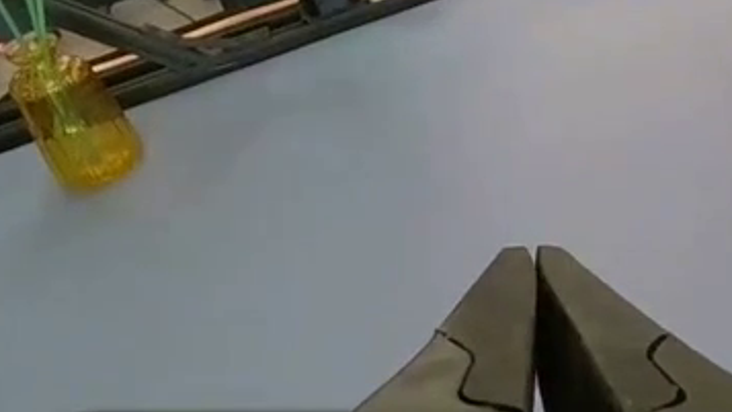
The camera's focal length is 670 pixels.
Which object lies further away from the lens, the spot at (394,146) or the spot at (111,353)?
a. the spot at (111,353)
b. the spot at (394,146)
b
Which object lies further away from the lens, the spot at (692,119) or the spot at (433,361)?
a. the spot at (692,119)
b. the spot at (433,361)
a
Which object lies further away from the lens, the spot at (585,298) or the spot at (439,232)?
a. the spot at (585,298)
b. the spot at (439,232)
b
